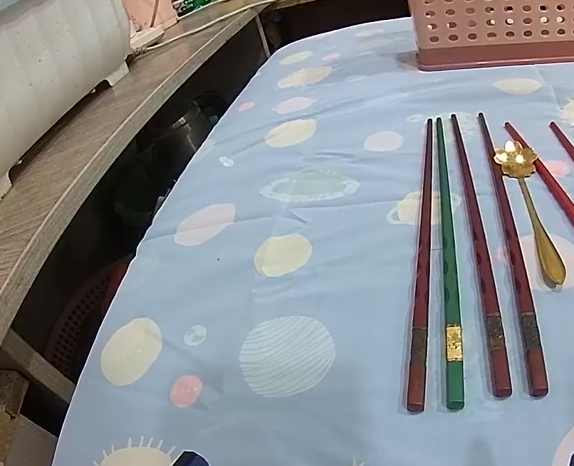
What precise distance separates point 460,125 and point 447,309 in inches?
7.07

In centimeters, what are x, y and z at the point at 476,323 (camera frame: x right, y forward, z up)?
(8.6, 18.3, -4.0)

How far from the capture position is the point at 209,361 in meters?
0.22

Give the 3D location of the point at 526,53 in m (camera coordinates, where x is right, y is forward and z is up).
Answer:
(0.227, 0.373, 0.196)

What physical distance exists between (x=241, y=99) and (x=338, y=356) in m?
0.38

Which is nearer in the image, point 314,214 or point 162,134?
point 314,214

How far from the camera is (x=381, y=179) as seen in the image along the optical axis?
0.944ft

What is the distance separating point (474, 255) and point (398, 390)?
87 mm

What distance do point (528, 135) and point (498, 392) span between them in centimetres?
20.8

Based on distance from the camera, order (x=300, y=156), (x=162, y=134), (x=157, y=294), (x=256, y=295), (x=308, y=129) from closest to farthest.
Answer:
(x=256, y=295) → (x=157, y=294) → (x=300, y=156) → (x=308, y=129) → (x=162, y=134)

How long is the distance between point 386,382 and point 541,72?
34.0 centimetres

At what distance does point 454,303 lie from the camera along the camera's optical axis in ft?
0.63

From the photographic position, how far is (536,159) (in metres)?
0.25

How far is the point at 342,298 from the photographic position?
0.726 feet

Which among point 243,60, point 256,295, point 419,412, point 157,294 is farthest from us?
point 243,60

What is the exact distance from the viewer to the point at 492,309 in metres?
0.18

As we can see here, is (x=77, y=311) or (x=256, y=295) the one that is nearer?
(x=256, y=295)

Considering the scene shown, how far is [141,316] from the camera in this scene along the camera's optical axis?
267mm

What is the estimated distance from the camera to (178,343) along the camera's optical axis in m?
0.24

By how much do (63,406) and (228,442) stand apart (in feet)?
0.74

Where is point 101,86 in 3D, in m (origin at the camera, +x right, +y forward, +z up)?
(-0.259, 0.539, 0.207)

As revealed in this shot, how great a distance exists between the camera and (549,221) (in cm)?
21.3
